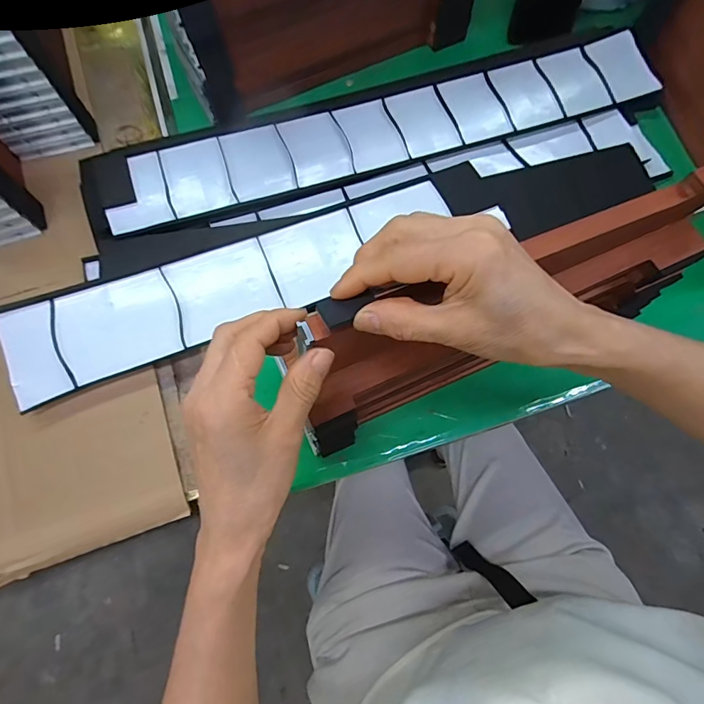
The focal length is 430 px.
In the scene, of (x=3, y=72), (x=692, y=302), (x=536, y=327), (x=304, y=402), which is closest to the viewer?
(x=536, y=327)

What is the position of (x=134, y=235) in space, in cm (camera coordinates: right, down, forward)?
(-21.9, -11.7, 43.7)

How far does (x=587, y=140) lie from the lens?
1.662ft

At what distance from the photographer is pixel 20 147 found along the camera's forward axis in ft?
1.53

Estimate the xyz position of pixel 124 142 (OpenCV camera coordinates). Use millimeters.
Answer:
(-264, -244, 503)

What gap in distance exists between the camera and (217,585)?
21.0 cm

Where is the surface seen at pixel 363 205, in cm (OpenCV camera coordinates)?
(1.2, -15.3, 45.1)

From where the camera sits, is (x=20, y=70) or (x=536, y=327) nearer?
(x=536, y=327)

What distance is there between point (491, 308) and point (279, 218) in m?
0.32

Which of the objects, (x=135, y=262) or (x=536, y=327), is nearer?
(x=536, y=327)

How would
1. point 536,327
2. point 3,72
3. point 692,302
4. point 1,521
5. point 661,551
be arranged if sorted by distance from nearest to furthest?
point 536,327, point 1,521, point 3,72, point 692,302, point 661,551

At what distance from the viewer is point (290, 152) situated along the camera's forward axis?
46.8 cm

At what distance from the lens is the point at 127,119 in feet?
1.67

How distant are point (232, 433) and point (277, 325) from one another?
60 millimetres

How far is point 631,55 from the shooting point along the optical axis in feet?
1.74

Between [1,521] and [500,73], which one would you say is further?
[500,73]

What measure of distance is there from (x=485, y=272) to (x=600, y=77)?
0.50 m

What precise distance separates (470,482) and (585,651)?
1.198ft

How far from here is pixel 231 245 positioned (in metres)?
0.44

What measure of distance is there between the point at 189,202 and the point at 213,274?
3.54 inches

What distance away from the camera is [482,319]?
202 millimetres

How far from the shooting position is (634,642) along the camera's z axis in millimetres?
220

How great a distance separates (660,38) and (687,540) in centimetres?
102.6
